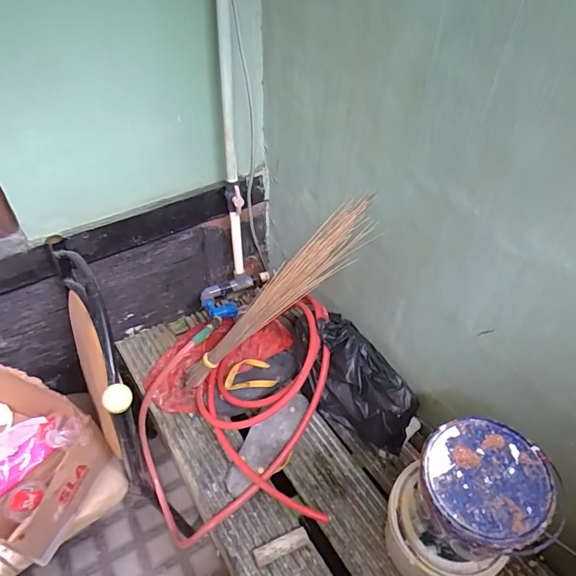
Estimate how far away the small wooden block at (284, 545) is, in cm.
81.5
